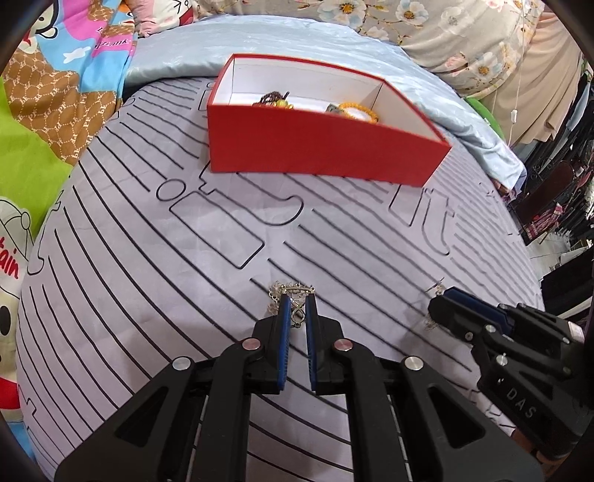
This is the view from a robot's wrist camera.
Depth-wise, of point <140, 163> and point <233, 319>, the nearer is point <233, 319>.
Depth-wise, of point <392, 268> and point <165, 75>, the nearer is point <392, 268>.
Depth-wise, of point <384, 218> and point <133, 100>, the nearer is point <384, 218>.
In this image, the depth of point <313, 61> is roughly 245 millimeters.
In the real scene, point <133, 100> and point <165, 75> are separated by 75 millimeters, point to point.
